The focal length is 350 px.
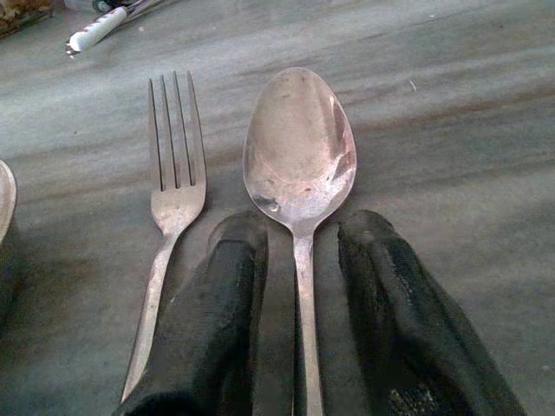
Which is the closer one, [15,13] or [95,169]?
[95,169]

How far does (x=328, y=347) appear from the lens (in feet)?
0.274

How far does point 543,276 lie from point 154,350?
3.56 inches

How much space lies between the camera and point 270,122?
134 millimetres

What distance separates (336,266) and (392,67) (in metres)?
0.110

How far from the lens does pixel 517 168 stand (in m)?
0.109

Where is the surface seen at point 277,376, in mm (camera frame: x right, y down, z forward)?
(0, 41, 83)

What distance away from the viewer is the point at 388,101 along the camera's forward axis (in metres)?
0.145

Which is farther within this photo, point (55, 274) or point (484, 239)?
point (55, 274)

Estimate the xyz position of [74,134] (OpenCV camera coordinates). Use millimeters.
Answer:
(-106, -36, 183)

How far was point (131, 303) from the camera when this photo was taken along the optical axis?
0.342 feet

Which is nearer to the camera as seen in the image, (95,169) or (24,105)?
(95,169)

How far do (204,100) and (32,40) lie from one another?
0.256 m

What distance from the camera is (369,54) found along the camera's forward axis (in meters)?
0.176

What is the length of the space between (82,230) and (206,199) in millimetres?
49

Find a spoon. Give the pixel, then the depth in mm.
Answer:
[299, 147], 131 mm

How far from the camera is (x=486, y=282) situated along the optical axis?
8.7 centimetres

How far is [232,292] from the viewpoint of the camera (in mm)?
66

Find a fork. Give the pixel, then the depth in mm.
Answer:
[174, 165], 144 mm
